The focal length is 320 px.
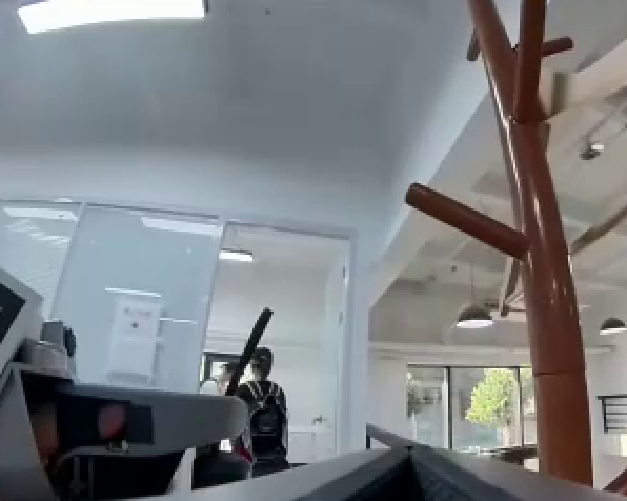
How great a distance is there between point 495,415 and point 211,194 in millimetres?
5907

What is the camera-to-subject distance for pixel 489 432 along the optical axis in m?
4.70

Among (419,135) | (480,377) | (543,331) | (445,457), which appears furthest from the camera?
(480,377)

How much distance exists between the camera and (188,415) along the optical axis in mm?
155

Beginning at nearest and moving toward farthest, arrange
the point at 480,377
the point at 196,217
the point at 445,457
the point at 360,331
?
the point at 445,457
the point at 360,331
the point at 196,217
the point at 480,377

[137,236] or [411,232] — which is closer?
[411,232]

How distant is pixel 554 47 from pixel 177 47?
2847 millimetres

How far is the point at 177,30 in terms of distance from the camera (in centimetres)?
222.5

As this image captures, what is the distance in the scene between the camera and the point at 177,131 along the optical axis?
2717 mm

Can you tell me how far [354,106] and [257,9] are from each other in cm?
112.4

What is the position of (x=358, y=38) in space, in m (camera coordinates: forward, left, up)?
(2.210, -0.255, 1.595)

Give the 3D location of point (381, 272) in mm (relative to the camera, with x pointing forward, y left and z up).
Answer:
(2353, -505, -162)

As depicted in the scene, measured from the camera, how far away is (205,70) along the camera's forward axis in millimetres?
2596

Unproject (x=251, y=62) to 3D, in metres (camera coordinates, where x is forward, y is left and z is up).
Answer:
(2.527, 0.562, 1.520)

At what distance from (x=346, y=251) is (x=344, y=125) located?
122.9cm

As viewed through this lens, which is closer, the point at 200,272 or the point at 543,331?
the point at 543,331

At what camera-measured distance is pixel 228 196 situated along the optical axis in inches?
95.80

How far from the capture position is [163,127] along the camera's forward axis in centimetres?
273.4

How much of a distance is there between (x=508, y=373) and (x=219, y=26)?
6748mm

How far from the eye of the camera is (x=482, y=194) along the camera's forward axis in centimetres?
303.4

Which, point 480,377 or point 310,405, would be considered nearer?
point 310,405

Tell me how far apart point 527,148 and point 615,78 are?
8.6cm

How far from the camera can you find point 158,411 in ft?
0.48
